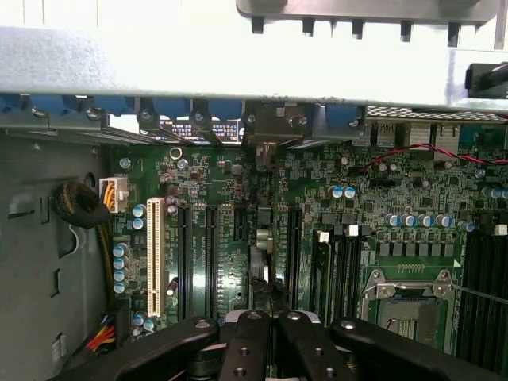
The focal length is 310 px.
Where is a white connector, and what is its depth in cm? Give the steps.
Pixel: (155, 213)
Edges: (156, 198), (156, 316)
Span in pixels = 316 - 198 = 118 px
Actual span ~ 8.6 cm
Distance = focal length * actual span / span in pixels = 310 * 8.6 / 118 = 22.6 cm
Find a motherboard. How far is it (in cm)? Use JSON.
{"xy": [385, 241], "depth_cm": 24.3}
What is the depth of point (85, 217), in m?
0.174
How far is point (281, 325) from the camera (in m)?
0.101
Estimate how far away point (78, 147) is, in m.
0.195
